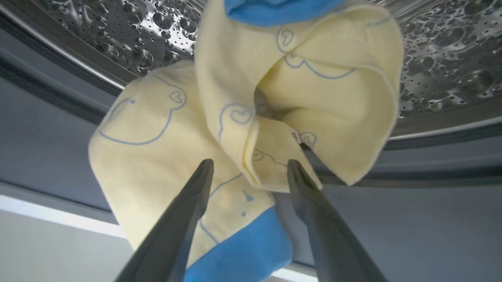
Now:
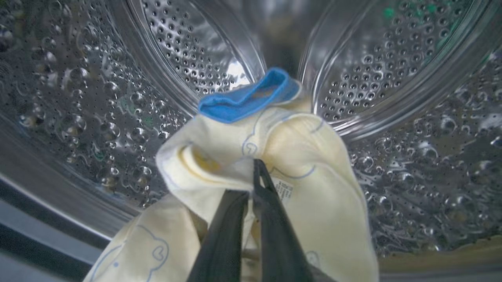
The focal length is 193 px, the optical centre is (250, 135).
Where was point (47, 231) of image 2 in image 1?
[51, 70]
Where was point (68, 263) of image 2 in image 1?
[81, 104]
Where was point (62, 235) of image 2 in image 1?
[70, 77]
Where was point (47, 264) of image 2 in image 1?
[59, 103]
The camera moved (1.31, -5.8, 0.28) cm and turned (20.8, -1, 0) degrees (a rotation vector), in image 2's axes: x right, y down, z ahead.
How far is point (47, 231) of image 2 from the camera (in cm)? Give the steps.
Same point in image 1: (51, 70)
Lens distortion: too large to triangulate
Estimated depth ≈ 11.3 cm
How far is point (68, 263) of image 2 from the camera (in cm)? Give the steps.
Same point in image 1: (81, 104)
Lens distortion: too large to triangulate
Estimated depth ≈ 11.5 cm
